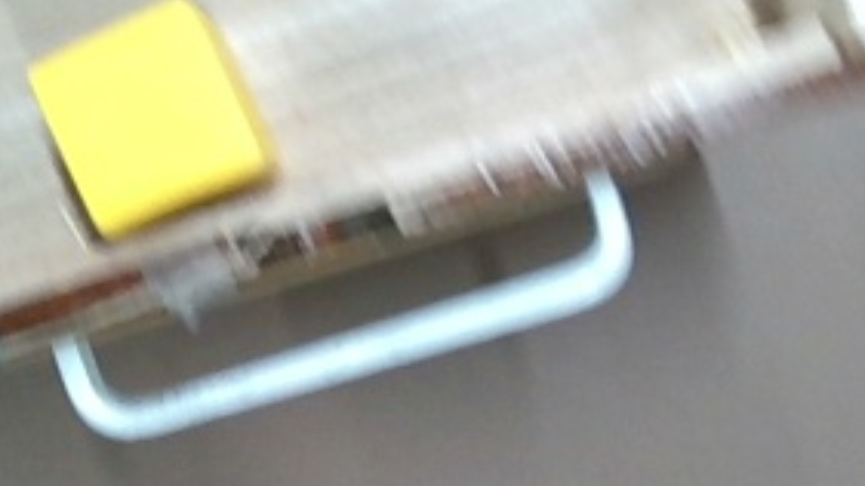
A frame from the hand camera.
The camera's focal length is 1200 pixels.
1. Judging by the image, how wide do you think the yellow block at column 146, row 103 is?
About 5.3 cm.
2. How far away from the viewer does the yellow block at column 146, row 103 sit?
About 32.1 cm.
